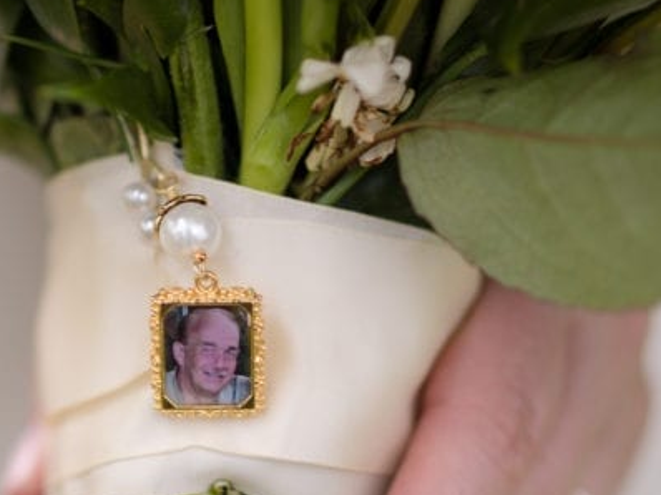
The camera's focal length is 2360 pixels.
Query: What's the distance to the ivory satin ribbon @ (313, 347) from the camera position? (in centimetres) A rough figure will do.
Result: 38 centimetres
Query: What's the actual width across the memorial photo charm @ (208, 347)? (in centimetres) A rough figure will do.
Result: 2 centimetres
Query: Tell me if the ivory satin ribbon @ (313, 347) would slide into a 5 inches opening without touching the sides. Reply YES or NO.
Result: YES
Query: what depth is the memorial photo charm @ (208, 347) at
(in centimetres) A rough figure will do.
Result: 37 centimetres
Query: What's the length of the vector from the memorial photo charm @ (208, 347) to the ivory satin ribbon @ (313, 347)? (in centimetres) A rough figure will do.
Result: 2 centimetres
